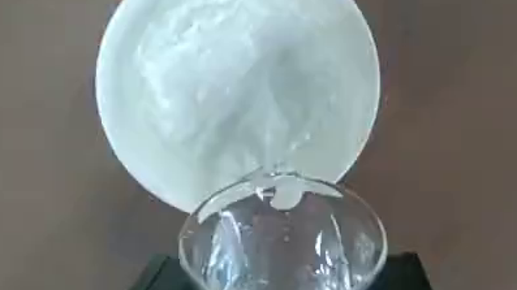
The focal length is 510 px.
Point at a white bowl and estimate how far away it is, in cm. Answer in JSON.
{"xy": [238, 63], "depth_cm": 22.7}
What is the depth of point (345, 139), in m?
0.228
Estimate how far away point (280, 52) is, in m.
0.227
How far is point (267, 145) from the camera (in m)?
0.232
